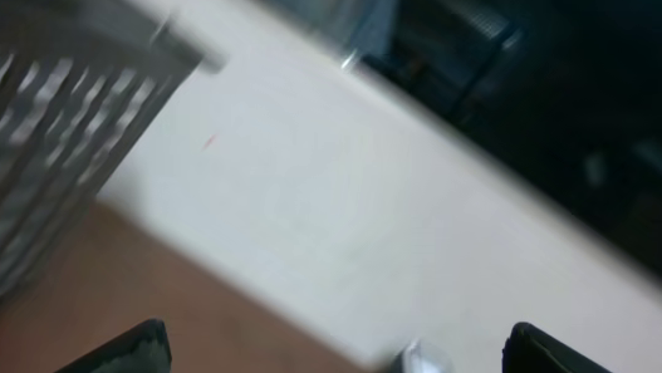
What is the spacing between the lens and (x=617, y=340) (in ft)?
2.141

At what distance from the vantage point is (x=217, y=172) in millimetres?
626

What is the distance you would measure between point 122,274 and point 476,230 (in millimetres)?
503

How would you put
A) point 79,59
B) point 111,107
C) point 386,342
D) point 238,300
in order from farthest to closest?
1. point 386,342
2. point 238,300
3. point 111,107
4. point 79,59

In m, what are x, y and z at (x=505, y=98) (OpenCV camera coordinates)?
(0.269, -0.135, 0.631)

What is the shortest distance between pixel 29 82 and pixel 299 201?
0.483m

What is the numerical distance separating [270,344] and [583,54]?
24.85 inches

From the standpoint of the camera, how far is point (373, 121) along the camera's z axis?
61.4 cm

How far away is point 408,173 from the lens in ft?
2.044

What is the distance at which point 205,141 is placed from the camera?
24.43 inches

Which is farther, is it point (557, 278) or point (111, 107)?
point (557, 278)

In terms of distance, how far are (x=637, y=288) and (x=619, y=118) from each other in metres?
0.272

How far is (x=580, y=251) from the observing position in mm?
633

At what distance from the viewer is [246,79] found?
0.610 meters

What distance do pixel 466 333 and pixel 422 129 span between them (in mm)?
337

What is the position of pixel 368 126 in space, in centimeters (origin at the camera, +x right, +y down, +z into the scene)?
(5.6, -9.0, 61.5)

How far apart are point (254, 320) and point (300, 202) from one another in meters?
0.187

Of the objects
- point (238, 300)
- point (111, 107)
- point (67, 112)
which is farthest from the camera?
point (238, 300)

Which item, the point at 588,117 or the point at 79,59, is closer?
the point at 79,59

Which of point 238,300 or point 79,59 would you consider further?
point 238,300

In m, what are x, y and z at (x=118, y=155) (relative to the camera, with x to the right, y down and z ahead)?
(-0.153, -0.022, 0.294)

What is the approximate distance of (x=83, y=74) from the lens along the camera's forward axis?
0.606 feet

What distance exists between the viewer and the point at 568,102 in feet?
2.065
